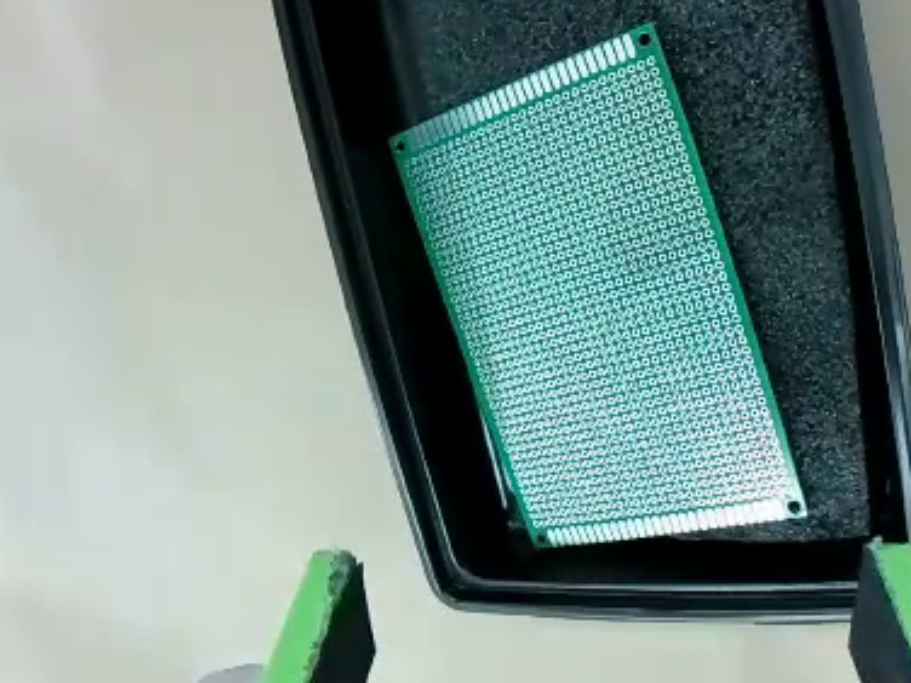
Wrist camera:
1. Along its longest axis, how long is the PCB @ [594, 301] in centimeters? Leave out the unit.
12.2
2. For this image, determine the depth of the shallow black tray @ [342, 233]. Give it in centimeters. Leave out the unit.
21.3
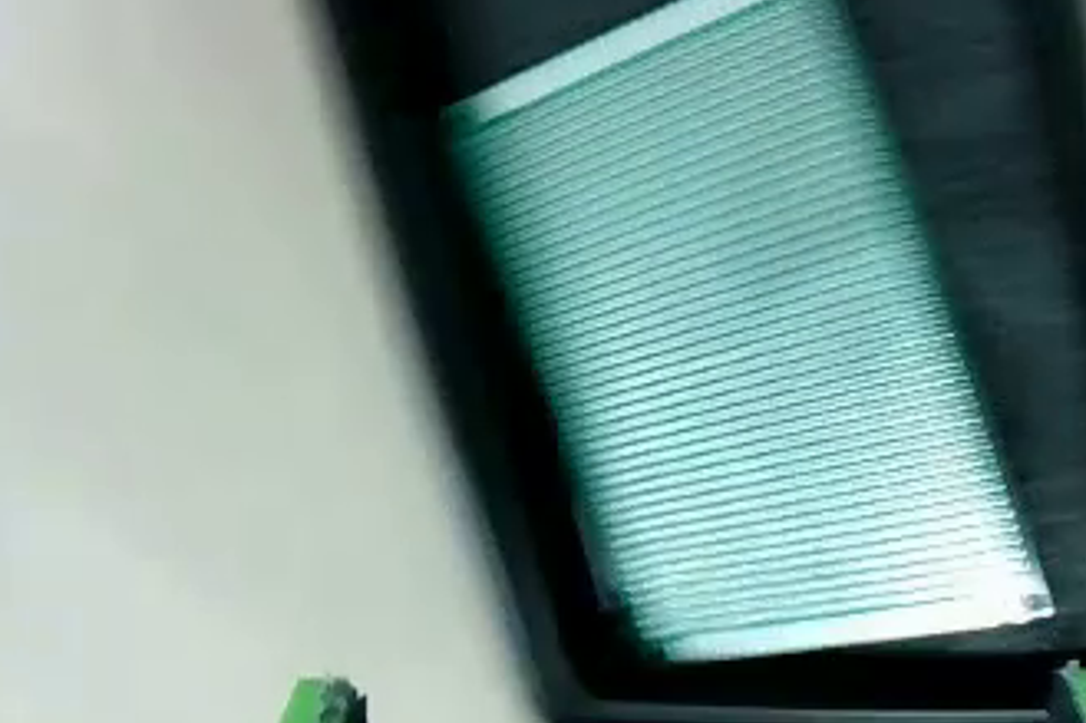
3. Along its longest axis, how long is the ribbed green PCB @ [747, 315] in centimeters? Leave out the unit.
12.1
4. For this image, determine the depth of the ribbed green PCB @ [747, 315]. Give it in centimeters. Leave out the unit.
21.1
